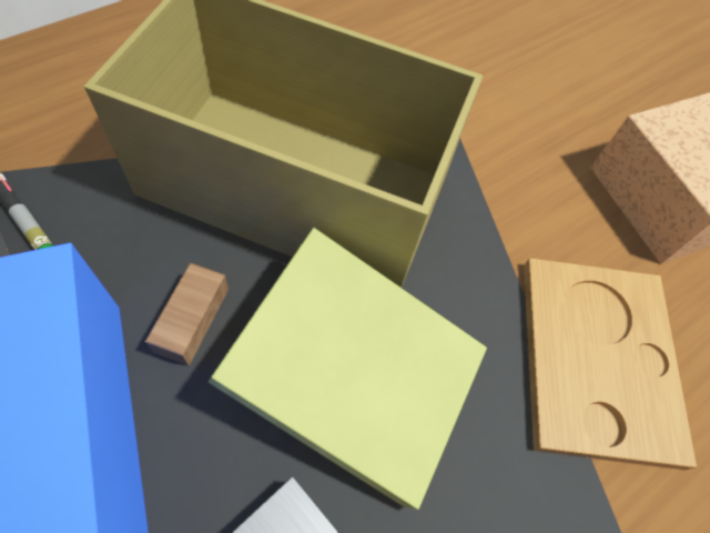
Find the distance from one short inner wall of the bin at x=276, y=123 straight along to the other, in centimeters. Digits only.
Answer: 19.4
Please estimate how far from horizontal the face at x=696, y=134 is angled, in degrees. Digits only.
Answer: 0
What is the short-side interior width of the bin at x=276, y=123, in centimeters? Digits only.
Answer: 10.4
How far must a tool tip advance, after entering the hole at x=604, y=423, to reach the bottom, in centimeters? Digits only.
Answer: 0.6
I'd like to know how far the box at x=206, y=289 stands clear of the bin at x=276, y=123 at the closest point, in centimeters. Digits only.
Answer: 4.0
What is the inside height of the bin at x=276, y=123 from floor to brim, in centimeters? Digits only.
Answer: 9.7
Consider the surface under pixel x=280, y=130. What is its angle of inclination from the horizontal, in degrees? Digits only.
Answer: 0
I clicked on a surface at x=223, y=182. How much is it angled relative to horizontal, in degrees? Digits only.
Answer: 90
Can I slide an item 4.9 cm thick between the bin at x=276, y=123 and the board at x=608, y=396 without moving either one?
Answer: Yes.
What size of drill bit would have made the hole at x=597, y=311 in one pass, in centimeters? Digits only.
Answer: 4.7
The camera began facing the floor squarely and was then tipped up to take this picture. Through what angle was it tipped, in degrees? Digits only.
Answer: 29
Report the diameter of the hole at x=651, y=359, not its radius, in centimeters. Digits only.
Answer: 2.3
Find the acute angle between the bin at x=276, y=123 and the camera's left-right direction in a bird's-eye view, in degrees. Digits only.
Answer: 22
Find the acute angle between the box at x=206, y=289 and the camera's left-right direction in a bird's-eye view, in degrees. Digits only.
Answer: 71
